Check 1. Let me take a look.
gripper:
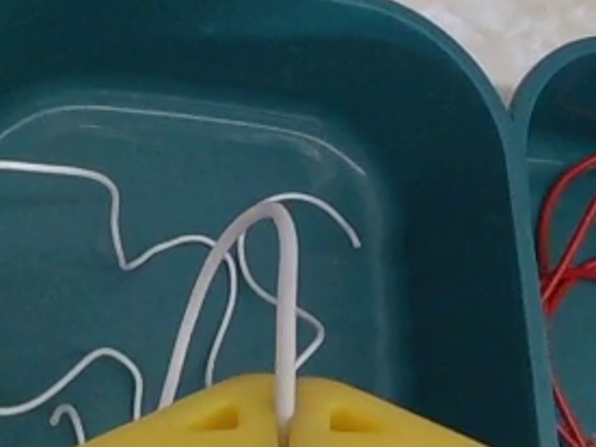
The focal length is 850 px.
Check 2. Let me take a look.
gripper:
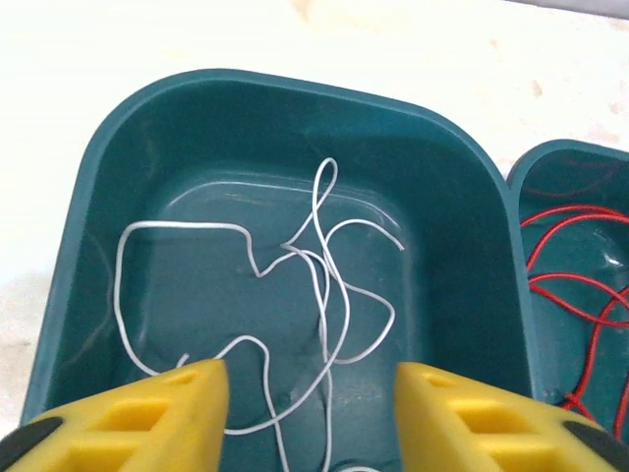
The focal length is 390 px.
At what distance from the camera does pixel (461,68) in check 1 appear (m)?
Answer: 0.240 metres
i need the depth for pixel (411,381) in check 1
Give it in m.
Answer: 0.270 metres
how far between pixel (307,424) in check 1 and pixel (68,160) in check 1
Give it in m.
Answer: 0.196 metres
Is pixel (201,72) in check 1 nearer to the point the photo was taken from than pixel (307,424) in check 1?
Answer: no
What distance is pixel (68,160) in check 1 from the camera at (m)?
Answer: 0.260 metres
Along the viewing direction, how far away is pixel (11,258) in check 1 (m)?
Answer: 0.248 metres
